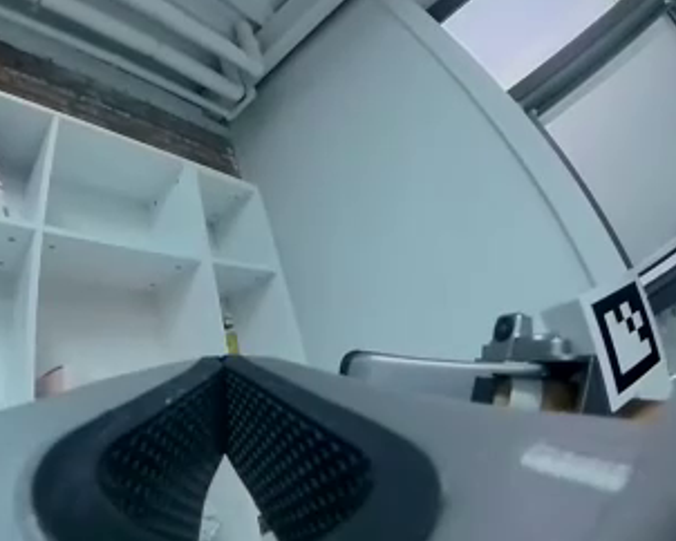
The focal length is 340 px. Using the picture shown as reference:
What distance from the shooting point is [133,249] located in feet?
2.047

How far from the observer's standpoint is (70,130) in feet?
1.905

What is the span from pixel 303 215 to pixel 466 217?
0.631 metres

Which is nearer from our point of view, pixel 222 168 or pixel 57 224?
pixel 57 224

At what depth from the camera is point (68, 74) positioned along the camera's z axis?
88.4 cm

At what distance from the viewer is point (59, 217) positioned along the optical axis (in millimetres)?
682

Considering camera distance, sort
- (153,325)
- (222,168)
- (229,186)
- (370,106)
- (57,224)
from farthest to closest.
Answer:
(222,168)
(370,106)
(229,186)
(153,325)
(57,224)

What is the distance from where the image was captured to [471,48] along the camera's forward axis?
1.418 metres

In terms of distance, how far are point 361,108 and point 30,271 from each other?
50.87 inches

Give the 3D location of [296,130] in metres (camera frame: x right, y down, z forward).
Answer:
(-0.165, -0.641, 1.479)

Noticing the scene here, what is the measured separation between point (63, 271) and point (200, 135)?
1148 millimetres

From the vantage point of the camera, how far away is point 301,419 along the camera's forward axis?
0.090 m

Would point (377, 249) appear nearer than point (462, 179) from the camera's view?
No

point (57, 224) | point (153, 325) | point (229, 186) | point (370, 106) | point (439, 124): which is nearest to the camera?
point (57, 224)

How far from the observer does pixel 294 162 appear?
4.812ft

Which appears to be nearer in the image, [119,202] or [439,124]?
[119,202]

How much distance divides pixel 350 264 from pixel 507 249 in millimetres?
516

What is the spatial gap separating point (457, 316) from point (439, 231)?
26.5 cm

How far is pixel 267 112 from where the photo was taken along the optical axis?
158.9 centimetres

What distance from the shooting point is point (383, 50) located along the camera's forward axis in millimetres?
1278

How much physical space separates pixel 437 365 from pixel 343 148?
49.94 inches

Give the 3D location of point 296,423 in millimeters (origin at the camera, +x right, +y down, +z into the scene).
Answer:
(-9, 41, 91)

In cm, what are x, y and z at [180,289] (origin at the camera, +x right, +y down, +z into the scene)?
(-40.0, 6.2, 81.9)
